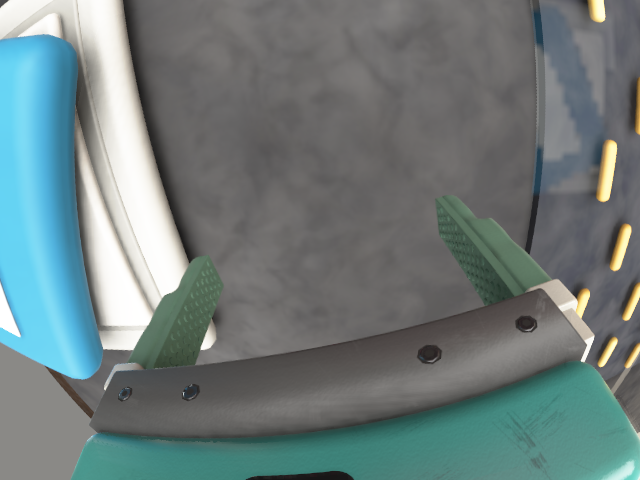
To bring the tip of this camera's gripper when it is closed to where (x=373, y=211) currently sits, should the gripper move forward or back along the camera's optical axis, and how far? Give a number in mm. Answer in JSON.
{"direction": "forward", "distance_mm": 64}

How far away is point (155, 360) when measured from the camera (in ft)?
0.31

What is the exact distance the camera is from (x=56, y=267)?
147 millimetres

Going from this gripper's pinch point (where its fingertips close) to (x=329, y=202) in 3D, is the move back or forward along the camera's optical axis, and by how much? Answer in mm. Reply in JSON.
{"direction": "forward", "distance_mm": 61}

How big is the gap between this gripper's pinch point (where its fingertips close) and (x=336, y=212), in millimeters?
68

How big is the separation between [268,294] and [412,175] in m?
0.14

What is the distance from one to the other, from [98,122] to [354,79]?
157 millimetres

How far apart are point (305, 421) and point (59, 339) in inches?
8.50

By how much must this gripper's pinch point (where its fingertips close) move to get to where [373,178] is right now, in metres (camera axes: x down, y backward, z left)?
(-0.042, -0.053, -0.033)

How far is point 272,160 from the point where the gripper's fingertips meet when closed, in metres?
0.08

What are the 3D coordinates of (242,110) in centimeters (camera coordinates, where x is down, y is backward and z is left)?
(-7.9, -18.4, 4.7)

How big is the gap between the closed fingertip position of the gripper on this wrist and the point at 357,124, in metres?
0.08

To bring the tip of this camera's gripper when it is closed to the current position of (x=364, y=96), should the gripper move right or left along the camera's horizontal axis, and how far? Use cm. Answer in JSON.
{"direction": "right", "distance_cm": 2.5}

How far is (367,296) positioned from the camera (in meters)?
0.25

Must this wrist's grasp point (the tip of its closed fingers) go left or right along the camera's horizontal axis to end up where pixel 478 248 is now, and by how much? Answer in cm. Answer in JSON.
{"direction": "right", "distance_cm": 5.2}

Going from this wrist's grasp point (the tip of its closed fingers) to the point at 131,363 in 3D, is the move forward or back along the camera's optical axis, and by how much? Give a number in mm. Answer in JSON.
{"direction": "back", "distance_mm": 64}

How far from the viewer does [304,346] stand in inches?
10.91

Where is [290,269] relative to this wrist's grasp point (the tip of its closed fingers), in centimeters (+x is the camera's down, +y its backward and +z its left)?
(2.0, -8.6, 2.3)

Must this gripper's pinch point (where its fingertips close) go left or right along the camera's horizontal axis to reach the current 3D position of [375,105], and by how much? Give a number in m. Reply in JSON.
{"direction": "right", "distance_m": 0.032}

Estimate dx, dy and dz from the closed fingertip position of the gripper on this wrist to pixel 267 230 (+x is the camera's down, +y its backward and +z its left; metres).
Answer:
(-0.009, -0.070, 0.038)
